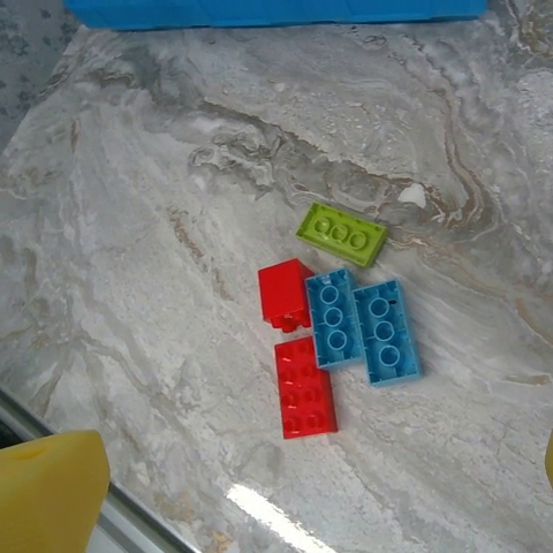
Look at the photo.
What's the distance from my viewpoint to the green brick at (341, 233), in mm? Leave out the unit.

334

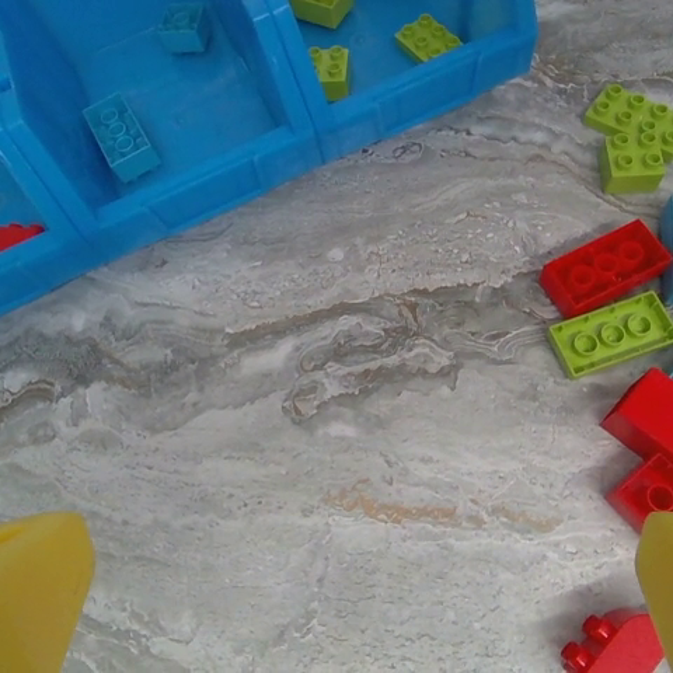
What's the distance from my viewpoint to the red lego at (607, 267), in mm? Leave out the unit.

318

